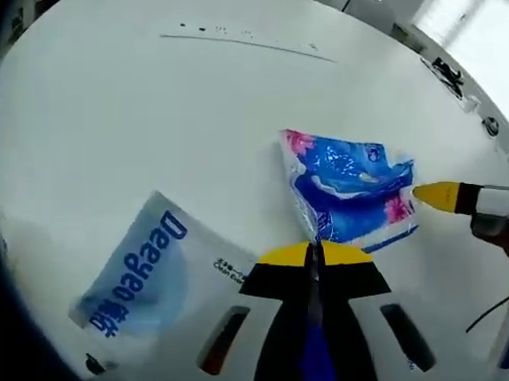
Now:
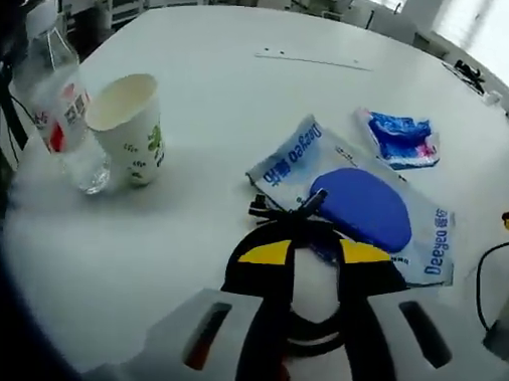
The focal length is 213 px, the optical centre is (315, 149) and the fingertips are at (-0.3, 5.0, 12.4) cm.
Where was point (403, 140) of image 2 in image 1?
[363, 201]
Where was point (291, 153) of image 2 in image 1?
[116, 290]
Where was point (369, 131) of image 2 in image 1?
[298, 195]
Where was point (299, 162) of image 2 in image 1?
[141, 297]
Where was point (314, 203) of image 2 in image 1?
out of view
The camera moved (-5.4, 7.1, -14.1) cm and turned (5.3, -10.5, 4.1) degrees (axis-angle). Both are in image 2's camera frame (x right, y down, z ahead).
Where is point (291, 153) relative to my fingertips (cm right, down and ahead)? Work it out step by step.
Match in image 1: (116, 290)
Lens distortion: too large to triangulate
Depth by eye ~ 20.1 cm
Right of the camera = (x - centre x) * depth / focal length = (291 - 315) * 20.1 / 213 = -2.3 cm
Down from the camera = (y - centre y) * depth / focal length = (153 - 149) * 20.1 / 213 = 0.4 cm
From the fingertips = (right, down, depth) - fingertips = (-2.3, 0.4, 20.1) - (-0.3, 5.0, 12.4) = (-2.0, -4.6, 7.7) cm
Between the fingers? no
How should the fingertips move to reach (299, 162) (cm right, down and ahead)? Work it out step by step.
Match in image 1: (141, 297)
Lens distortion: too large to triangulate
Depth by eye ~ 20.7 cm
Right of the camera = (x - centre x) * depth / focal length = (299 - 315) * 20.7 / 213 = -1.6 cm
Down from the camera = (y - centre y) * depth / focal length = (162 - 149) * 20.7 / 213 = 1.3 cm
From the fingertips = (right, down, depth) - fingertips = (-1.6, 1.3, 20.7) - (-0.3, 5.0, 12.4) = (-1.3, -3.7, 8.3) cm
Between the fingers? no
